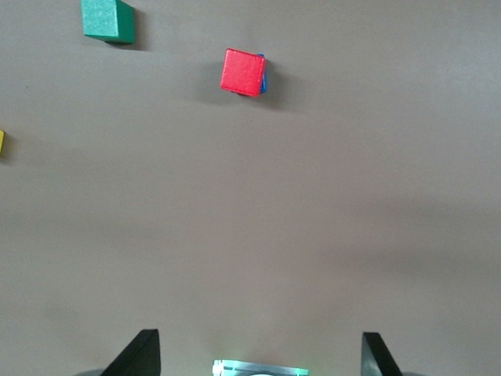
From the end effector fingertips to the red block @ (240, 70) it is 37.1 cm.
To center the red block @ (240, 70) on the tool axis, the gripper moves 4.6 cm left and 21.1 cm up.
